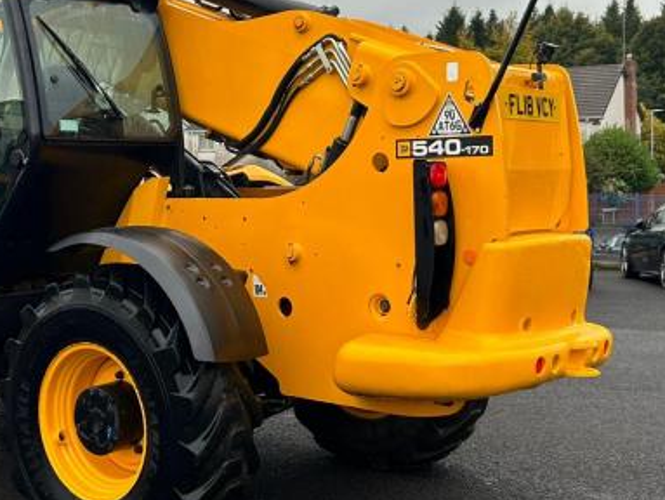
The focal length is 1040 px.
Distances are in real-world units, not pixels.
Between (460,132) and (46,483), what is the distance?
2.34m

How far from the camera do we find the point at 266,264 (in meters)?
4.48

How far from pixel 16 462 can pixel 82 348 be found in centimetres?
64

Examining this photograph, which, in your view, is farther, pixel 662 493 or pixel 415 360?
pixel 662 493

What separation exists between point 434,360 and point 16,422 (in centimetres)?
192

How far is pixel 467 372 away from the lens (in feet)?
12.9

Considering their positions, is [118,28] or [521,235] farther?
[118,28]

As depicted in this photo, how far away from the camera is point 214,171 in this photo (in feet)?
18.0

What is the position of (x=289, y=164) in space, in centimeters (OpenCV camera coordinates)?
(-21, -41, 499)

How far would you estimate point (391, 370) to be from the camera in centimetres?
402

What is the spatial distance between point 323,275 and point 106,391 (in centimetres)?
108

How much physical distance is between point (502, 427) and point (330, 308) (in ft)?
10.1

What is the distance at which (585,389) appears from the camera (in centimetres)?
839

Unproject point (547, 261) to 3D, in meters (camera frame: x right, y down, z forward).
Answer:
(0.85, 0.04, 4.27)

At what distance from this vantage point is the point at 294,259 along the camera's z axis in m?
4.37

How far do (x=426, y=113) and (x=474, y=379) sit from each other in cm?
103

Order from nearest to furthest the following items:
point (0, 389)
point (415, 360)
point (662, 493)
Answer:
point (415, 360), point (0, 389), point (662, 493)

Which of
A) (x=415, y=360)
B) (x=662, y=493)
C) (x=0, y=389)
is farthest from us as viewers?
(x=662, y=493)

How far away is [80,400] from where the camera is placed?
455cm

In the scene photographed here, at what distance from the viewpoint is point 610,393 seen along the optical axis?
27.1ft

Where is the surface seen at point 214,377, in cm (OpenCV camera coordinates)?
(-47, 50, 416)

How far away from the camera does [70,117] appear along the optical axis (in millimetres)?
4719

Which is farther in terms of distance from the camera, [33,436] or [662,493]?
[662,493]
